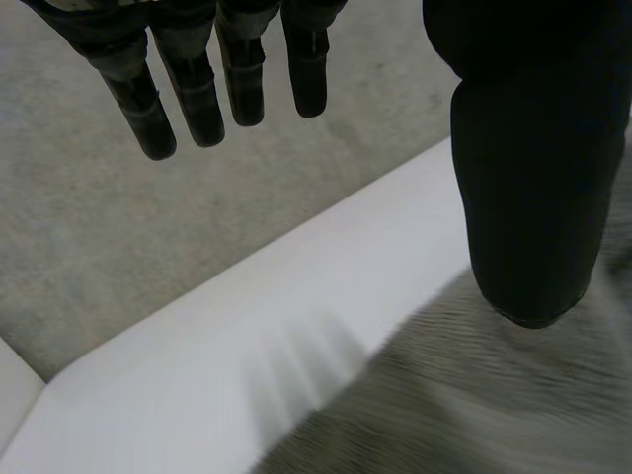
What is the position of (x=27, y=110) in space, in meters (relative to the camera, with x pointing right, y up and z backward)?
(-0.381, 0.171, -0.505)

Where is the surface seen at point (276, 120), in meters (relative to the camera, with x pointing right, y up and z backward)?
(-0.063, 0.187, -0.608)

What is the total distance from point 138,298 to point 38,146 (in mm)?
253

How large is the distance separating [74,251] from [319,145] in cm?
40.3

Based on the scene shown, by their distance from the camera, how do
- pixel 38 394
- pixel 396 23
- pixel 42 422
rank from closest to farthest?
pixel 42 422
pixel 38 394
pixel 396 23

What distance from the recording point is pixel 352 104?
63.9 cm

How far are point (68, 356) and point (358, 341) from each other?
19.80 inches

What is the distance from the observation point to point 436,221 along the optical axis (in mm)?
440

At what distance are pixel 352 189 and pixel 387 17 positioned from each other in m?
0.28

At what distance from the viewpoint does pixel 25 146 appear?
1.684 ft

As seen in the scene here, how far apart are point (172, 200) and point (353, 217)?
0.897ft

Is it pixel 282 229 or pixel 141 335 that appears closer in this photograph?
pixel 141 335

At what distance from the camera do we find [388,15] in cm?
62.5

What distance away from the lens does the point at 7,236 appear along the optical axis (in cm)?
53.0

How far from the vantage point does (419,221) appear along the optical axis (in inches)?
18.19

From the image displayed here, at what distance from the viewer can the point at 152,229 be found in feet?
1.92

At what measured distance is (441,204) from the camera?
474mm

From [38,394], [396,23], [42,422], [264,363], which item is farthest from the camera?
[396,23]

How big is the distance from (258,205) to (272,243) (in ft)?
0.22

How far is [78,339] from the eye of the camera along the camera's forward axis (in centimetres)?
58.8

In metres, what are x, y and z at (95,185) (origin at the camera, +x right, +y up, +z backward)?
(-0.316, 0.079, -0.549)

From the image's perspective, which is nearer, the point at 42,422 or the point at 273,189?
the point at 42,422

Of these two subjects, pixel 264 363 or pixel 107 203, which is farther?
pixel 107 203
